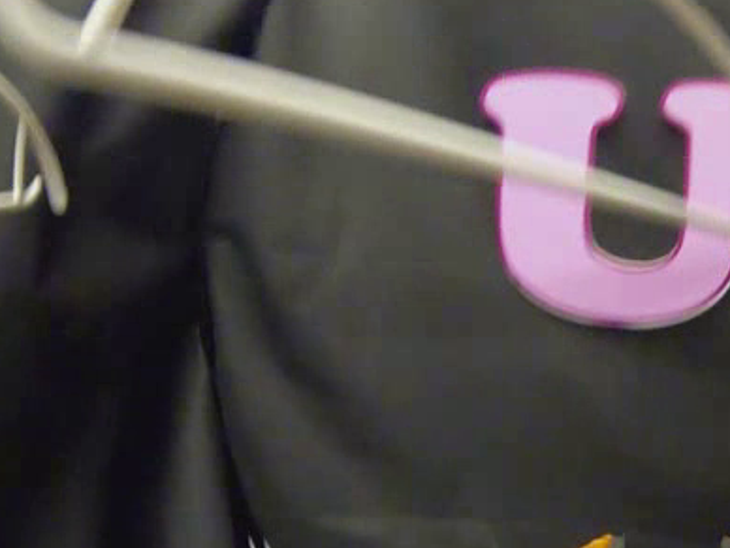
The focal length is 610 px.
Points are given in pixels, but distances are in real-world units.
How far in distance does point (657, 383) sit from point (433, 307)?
243 millimetres

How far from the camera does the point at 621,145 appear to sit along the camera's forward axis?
512 mm

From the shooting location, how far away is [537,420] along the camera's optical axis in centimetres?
58.8

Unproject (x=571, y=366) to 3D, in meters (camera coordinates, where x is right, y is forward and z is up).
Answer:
(0.201, 0.566, -0.105)

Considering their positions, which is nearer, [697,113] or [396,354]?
[697,113]

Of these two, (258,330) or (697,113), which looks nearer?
(697,113)

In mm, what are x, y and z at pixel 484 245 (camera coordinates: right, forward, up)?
(118, 587, 31)

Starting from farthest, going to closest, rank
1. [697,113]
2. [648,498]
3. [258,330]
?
[258,330] > [648,498] > [697,113]

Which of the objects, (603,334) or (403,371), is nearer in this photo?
(603,334)

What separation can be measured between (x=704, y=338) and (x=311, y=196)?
1.450 ft

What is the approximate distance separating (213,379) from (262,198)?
0.855 feet

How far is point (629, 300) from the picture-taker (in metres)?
0.535

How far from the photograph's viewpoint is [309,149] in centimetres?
65.1

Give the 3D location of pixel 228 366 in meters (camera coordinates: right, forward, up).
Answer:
(-0.177, 0.729, -0.120)

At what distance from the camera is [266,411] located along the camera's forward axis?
0.717 meters

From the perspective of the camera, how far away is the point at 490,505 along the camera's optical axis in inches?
24.47

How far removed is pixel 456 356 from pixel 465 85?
309mm

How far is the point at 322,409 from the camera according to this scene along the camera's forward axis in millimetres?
687

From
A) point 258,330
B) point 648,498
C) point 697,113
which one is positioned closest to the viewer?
point 697,113

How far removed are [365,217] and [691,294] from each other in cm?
34.3

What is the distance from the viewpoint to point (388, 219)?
624 millimetres

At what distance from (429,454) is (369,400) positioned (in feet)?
0.305

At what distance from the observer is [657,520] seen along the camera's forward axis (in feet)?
1.792
